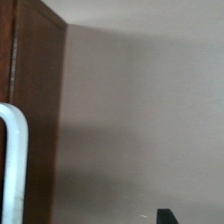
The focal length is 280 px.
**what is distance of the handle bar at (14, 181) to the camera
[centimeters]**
16.0

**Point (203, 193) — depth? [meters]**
0.290

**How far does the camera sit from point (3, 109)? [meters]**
0.160

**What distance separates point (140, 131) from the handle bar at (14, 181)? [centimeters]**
16.9

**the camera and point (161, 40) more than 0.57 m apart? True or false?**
false

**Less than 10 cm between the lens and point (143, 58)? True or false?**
false

